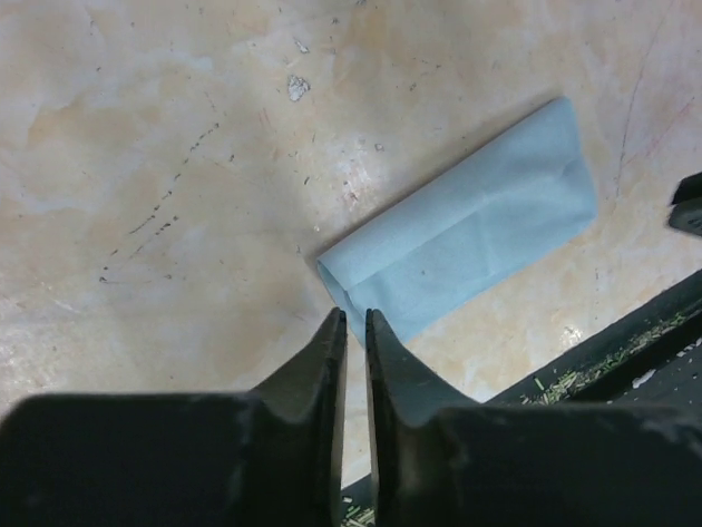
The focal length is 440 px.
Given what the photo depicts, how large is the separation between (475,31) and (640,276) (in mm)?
159

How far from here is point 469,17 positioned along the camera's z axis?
0.180 metres

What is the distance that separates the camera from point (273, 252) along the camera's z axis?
6.61 inches

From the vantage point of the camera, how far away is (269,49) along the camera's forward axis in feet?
0.514

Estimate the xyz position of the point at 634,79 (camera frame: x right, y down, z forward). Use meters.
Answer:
(0.142, -0.092, 0.214)

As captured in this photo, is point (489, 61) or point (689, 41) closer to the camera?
point (489, 61)

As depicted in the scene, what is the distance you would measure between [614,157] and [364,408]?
175mm

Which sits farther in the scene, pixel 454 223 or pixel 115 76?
pixel 454 223

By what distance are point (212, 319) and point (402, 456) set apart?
129mm

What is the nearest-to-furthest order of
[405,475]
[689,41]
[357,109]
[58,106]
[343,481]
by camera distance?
[405,475] → [58,106] → [357,109] → [343,481] → [689,41]

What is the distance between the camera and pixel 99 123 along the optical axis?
0.469ft

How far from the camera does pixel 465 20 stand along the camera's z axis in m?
0.180

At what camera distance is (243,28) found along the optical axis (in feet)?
0.502

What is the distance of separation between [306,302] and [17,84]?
119 millimetres

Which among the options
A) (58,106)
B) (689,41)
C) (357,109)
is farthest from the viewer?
(689,41)

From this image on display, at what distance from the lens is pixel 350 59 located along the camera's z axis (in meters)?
0.167

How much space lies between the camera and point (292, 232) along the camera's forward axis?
169 millimetres

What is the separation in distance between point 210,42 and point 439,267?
0.411 feet

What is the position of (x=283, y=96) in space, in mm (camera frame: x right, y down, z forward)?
(-25, -62, 161)

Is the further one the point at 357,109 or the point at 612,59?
the point at 612,59

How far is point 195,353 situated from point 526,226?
15.6cm

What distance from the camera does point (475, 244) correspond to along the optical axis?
0.196 m

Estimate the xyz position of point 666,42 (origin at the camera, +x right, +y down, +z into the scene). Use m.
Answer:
(0.160, -0.112, 0.218)
